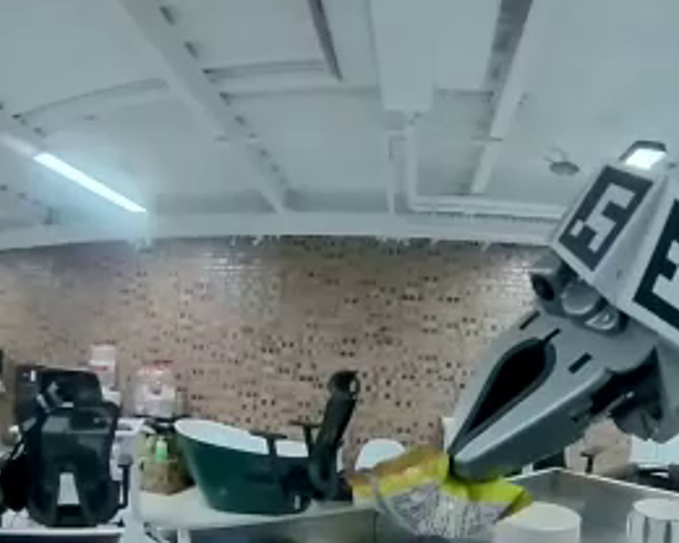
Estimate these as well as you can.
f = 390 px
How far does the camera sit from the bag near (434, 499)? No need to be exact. 0.2 meters
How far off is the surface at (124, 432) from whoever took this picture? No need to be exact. 2.3 meters
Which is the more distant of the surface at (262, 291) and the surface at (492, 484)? the surface at (262, 291)
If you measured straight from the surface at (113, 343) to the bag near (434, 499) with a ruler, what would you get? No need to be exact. 4.3 meters
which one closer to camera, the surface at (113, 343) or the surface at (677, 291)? the surface at (677, 291)
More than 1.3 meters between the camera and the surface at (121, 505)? yes
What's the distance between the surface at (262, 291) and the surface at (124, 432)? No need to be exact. 1.8 meters
